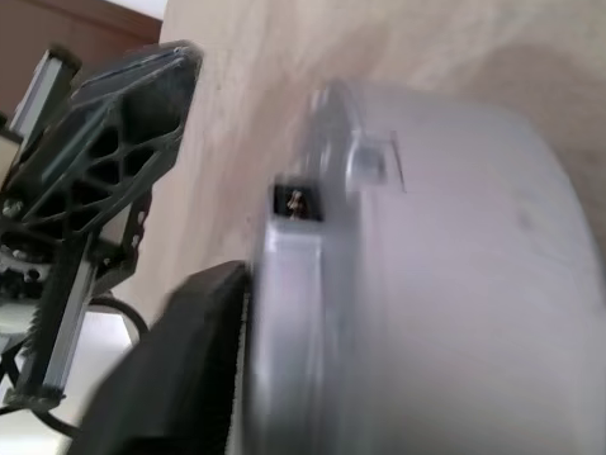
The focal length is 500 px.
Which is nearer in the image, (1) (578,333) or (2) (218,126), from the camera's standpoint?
(1) (578,333)

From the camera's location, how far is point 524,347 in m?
0.060

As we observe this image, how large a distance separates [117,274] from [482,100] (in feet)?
0.401

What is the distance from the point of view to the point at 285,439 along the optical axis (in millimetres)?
66

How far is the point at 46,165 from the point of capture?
127mm

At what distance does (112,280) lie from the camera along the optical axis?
0.166 metres

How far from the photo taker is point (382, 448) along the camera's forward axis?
0.190 ft

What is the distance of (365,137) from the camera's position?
2.98 inches

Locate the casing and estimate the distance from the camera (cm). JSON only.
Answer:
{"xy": [453, 295], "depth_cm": 6.1}

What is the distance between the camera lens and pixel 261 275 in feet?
0.245

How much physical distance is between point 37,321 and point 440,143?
0.120 meters

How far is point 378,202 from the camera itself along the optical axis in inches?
2.68

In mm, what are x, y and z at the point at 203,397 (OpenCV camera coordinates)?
(-14, 23, 69)

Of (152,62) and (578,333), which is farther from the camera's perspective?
(152,62)

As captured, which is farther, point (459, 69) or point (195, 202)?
point (195, 202)

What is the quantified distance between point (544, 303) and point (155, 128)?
93 mm

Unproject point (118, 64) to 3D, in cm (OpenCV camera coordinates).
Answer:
(-4.3, -3.8, 11.8)
